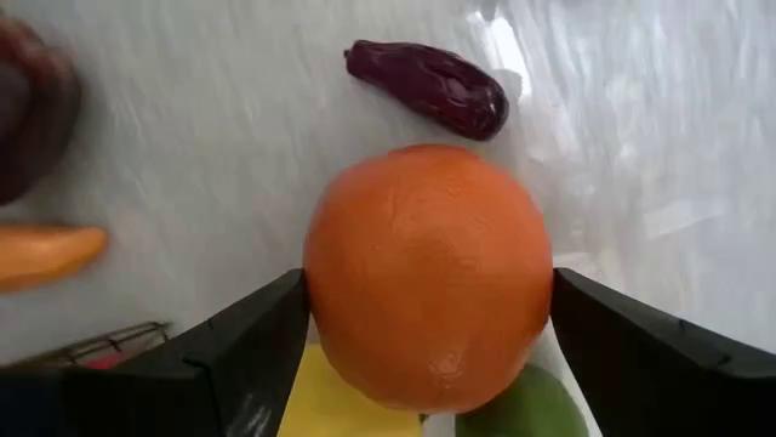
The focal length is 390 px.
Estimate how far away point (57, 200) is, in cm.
16.3
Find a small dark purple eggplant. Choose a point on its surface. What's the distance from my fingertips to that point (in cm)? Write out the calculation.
Where the fingertips would meet: at (430, 288), depth ≈ 10.9 cm
Small dark purple eggplant: at (427, 88), depth ≈ 12.0 cm
Forward = object depth - fingertip depth = 12.0 - 10.9 = 1.1 cm
Right of the fingertips ≈ 0.0 cm
Down from the fingertips ≈ -5.9 cm
Distance = sqrt(forward^2 + right^2 + down^2) = sqrt(1.1^2 + 0.0^2 + (-5.9)^2) = 6.0 cm
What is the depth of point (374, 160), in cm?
10.4
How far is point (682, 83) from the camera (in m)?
0.125
